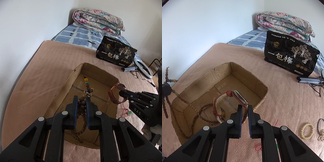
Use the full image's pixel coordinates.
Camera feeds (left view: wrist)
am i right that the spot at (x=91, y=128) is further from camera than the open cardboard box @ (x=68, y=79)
no
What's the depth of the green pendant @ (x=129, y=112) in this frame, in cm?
26.9 cm
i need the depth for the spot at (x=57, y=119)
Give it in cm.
6.9 cm
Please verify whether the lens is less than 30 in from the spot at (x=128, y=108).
yes
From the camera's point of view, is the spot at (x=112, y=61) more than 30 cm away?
yes
